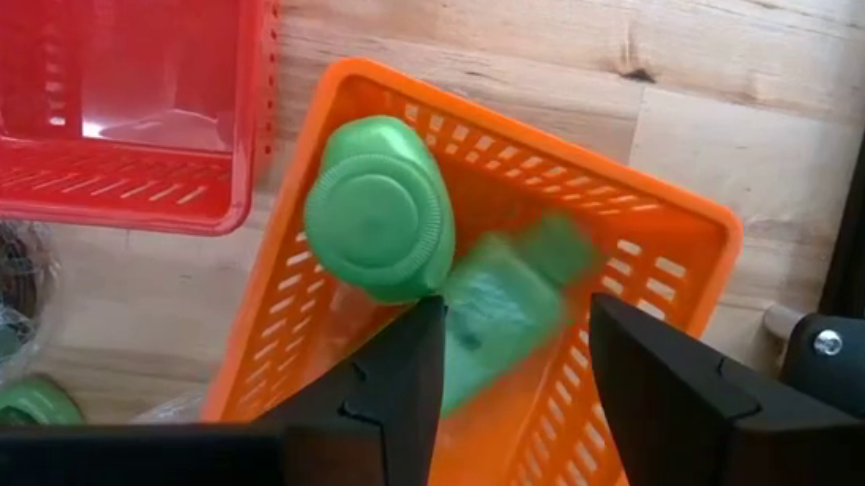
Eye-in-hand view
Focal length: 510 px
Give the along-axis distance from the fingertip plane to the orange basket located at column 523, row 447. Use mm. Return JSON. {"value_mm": 56}
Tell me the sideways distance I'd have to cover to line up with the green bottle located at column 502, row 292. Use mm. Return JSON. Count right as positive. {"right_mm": -2}
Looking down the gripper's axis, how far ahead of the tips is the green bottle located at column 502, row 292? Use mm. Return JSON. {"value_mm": 51}
